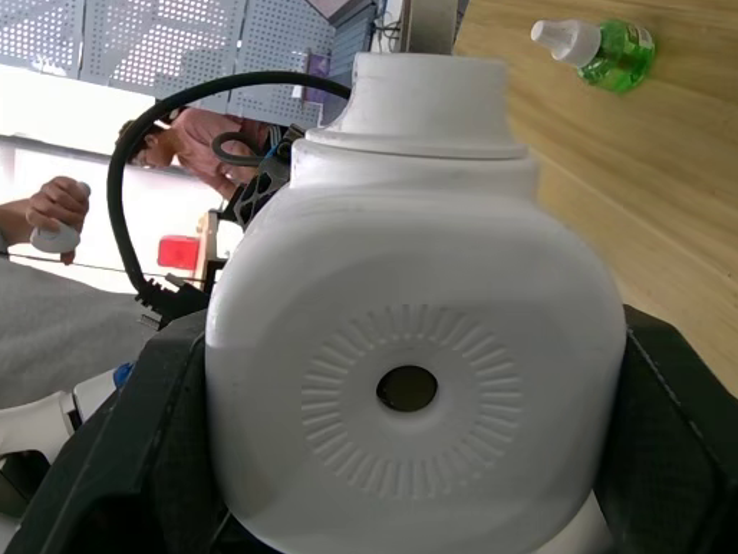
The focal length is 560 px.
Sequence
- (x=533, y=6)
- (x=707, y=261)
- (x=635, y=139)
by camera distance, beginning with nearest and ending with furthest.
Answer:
(x=707, y=261) < (x=635, y=139) < (x=533, y=6)

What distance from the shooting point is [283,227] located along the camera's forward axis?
69 millimetres

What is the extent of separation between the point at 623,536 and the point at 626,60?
14.37 inches

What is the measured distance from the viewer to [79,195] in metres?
0.827

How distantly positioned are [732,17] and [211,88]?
11.72 inches

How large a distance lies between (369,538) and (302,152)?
0.056 m

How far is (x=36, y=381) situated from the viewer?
27.80 inches

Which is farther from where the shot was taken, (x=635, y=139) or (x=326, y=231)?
(x=635, y=139)

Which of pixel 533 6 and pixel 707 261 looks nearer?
pixel 707 261

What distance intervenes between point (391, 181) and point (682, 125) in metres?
0.339

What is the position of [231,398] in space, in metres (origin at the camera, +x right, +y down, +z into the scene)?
(-0.018, 0.016, 0.074)

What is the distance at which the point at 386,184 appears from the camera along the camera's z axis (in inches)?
2.82

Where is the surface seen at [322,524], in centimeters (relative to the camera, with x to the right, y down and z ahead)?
(-0.7, 3.5, 8.0)

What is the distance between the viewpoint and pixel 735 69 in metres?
0.314

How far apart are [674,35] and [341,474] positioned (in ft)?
1.270

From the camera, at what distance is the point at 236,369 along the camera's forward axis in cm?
7.2

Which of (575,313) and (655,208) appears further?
(655,208)

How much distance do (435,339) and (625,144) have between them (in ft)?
1.200

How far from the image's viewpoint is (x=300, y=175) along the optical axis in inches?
3.09

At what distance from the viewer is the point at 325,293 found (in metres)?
0.069

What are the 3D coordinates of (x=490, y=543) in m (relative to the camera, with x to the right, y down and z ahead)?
(0.017, 0.039, 0.082)

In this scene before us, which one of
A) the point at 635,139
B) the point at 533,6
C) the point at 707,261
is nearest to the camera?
the point at 707,261

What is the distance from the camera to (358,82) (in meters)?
0.075
